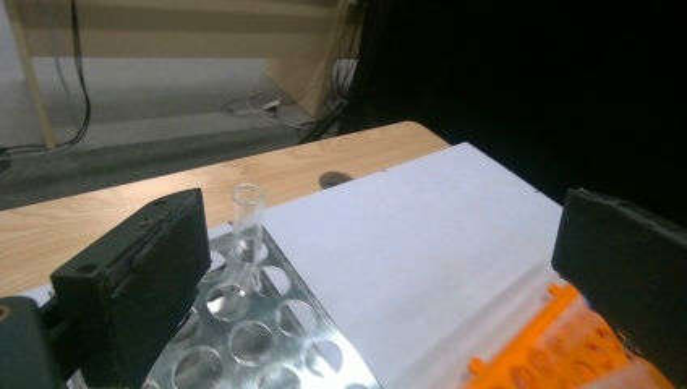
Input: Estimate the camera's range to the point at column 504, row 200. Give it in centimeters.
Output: The depth is 44.6 centimeters.
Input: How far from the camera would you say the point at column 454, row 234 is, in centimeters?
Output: It's about 36.8 centimeters away.
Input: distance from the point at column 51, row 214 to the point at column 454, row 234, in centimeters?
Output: Roughly 36.5 centimeters.
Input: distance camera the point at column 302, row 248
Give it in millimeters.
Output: Its depth is about 299 millimeters.
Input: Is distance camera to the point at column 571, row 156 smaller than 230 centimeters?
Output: yep
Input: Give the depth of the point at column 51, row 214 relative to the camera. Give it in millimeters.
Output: About 284 millimeters.
